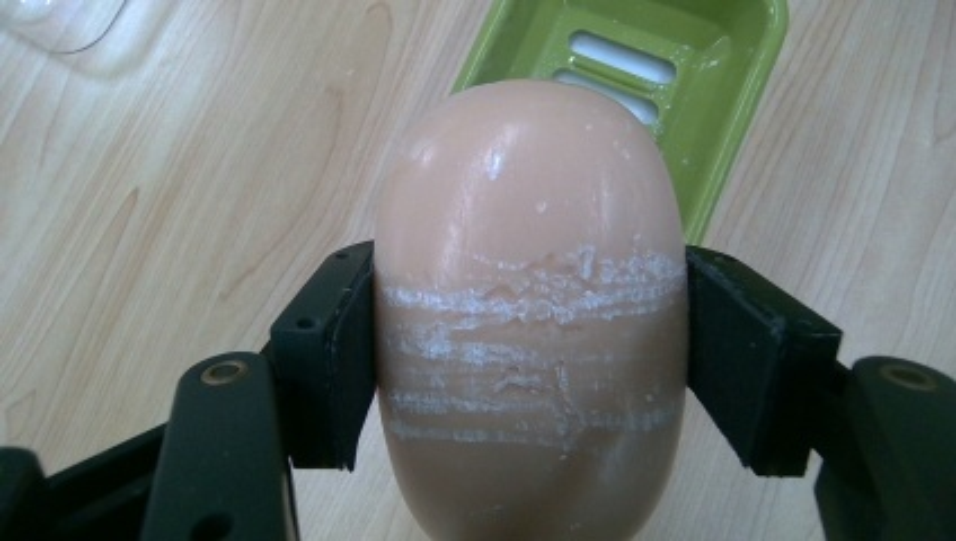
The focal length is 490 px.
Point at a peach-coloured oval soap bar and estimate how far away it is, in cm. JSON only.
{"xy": [533, 273], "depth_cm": 7.1}
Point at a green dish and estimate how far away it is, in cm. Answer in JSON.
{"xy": [679, 55], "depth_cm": 18.6}
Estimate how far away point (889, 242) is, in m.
0.18
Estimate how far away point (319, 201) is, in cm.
20.0
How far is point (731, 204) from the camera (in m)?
0.18
